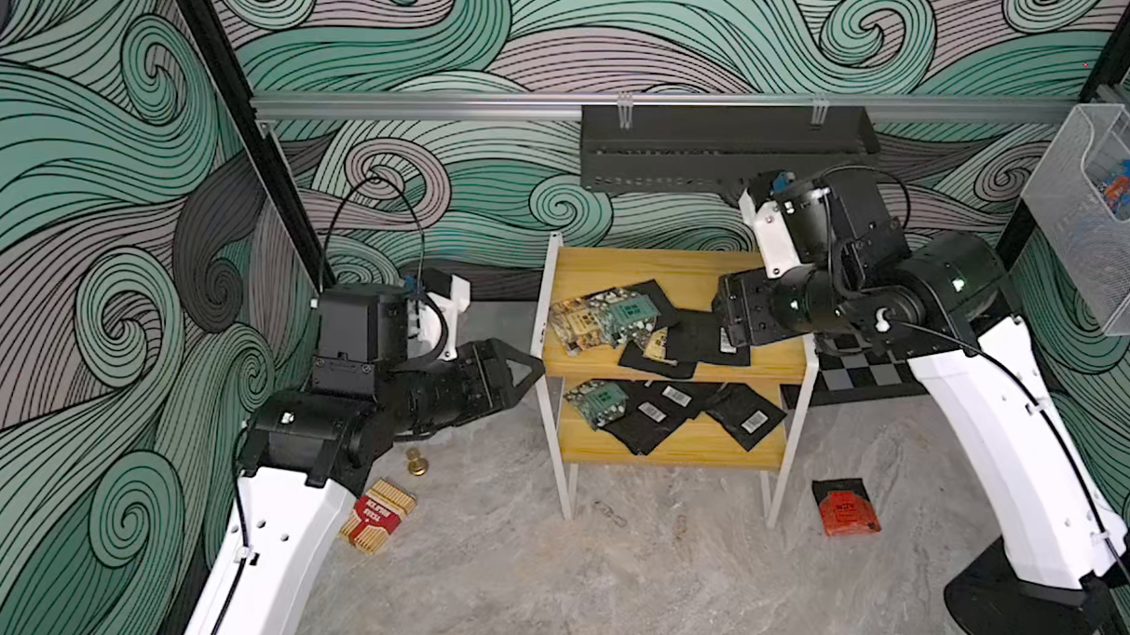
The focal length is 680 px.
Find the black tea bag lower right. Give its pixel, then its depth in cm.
(747, 415), 87.5 cm
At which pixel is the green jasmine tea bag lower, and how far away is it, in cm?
(601, 401), 88.6 cm
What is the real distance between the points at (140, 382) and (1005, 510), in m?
0.89
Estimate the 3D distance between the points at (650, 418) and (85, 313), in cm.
63.0
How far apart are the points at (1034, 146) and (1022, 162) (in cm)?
4.2
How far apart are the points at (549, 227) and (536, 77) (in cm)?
26.7
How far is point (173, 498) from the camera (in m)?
0.84
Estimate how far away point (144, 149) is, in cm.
79.6
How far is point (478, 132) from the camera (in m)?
1.03
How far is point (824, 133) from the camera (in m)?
0.97
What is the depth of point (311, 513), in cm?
43.8
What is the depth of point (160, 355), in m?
0.82
